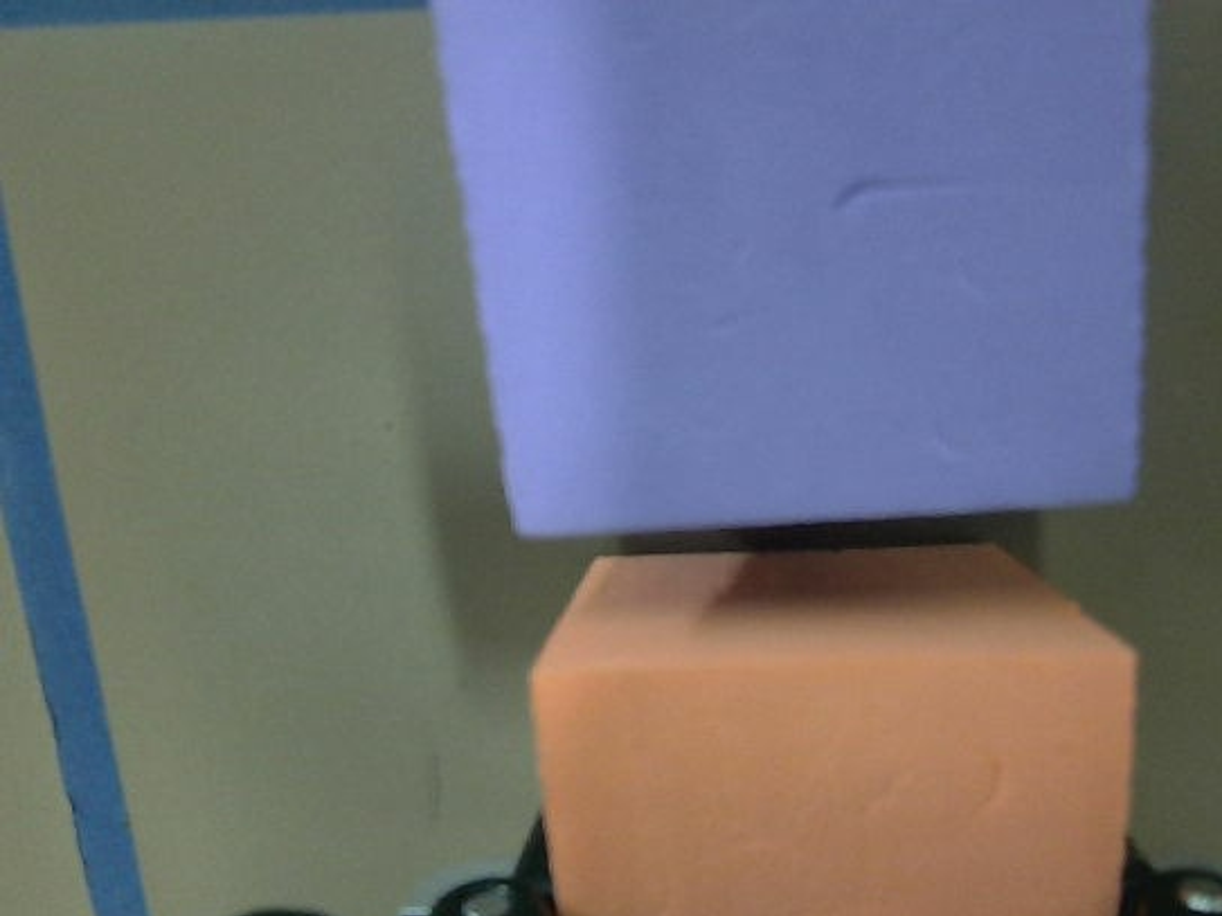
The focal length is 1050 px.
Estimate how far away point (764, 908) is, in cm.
11.2
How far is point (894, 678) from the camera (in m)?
0.11
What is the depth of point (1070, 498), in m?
0.10
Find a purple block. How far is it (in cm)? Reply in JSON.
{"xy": [791, 248], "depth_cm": 9.5}
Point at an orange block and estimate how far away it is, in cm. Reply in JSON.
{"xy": [831, 809], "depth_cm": 11.0}
